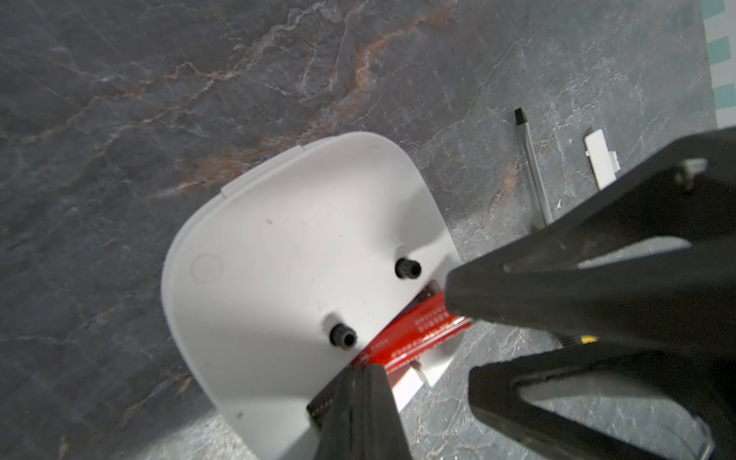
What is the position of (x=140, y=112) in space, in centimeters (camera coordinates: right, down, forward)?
(-7.7, -3.7, 9.8)

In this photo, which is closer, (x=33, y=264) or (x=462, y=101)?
(x=33, y=264)

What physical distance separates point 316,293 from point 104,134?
84mm

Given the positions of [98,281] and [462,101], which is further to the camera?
[462,101]

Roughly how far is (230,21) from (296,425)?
0.439ft

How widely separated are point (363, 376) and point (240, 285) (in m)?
0.04

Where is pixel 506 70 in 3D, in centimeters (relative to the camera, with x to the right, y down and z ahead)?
(8.8, -9.6, 19.1)

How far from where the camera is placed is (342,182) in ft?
0.32

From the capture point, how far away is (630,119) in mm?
276

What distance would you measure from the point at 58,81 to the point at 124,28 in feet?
0.08

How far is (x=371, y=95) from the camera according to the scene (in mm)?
142

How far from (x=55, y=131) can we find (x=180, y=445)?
0.340 feet

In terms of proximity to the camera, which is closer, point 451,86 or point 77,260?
point 77,260

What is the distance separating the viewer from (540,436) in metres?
0.09

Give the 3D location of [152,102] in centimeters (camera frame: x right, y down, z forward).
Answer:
(-7.4, -4.1, 9.9)

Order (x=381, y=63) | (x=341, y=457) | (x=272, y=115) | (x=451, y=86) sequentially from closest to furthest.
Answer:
(x=341, y=457) → (x=272, y=115) → (x=381, y=63) → (x=451, y=86)

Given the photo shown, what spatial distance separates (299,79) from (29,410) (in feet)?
0.44

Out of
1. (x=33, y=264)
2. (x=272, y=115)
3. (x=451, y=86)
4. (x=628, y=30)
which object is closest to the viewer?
(x=33, y=264)

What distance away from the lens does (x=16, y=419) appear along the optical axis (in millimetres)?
85

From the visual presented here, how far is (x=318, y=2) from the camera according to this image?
0.423ft

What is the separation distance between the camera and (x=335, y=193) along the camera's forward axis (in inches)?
3.79

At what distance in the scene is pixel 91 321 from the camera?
0.09m

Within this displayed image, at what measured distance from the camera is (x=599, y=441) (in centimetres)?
8.8
